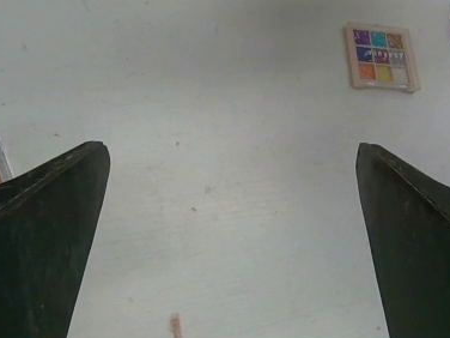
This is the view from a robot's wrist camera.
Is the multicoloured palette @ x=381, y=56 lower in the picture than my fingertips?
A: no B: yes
A
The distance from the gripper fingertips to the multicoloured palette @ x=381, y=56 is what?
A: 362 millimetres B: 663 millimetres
A
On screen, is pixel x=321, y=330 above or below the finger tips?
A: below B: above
A
